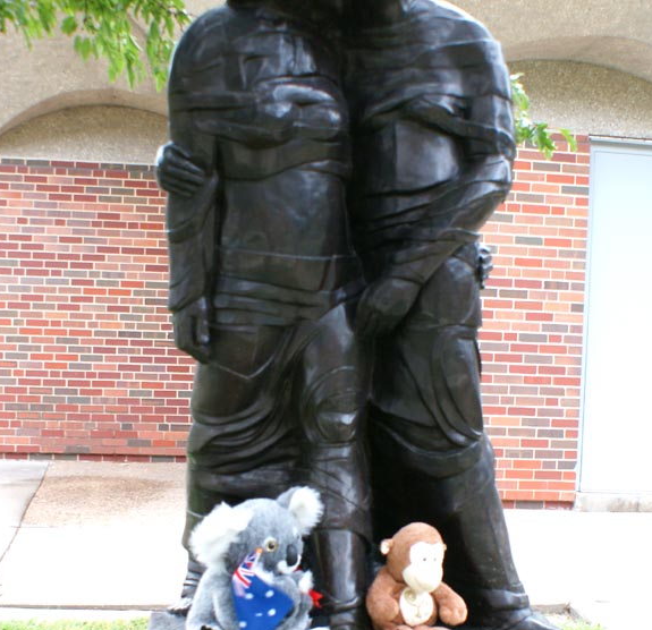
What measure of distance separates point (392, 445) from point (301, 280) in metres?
0.53

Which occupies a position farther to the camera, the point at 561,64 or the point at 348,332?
the point at 561,64

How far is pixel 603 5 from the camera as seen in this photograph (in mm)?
5885

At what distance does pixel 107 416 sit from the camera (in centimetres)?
751

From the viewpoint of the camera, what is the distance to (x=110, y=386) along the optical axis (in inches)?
296

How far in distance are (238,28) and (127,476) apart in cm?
529

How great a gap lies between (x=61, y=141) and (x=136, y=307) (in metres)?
1.54

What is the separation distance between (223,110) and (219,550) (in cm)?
110

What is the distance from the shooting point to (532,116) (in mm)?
6434

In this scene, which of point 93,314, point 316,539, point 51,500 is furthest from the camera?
point 93,314

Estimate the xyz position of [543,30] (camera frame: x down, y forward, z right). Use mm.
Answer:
(-1948, 5947, 1487)

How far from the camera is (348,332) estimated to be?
2.35 metres

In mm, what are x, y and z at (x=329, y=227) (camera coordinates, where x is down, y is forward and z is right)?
(-235, 2353, 9)

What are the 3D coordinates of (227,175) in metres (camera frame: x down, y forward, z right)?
(-0.37, 2.34, -0.26)

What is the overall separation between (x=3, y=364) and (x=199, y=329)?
18.5 feet

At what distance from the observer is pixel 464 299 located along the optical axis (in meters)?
2.35

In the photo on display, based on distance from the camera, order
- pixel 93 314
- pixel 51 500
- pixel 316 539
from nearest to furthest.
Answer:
pixel 316 539 < pixel 51 500 < pixel 93 314

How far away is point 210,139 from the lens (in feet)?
7.56

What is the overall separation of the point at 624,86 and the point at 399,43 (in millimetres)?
4691

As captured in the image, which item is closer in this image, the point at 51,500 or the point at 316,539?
the point at 316,539

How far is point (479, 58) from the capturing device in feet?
7.73

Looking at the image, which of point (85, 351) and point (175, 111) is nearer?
point (175, 111)

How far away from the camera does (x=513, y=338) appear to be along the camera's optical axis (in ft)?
20.8
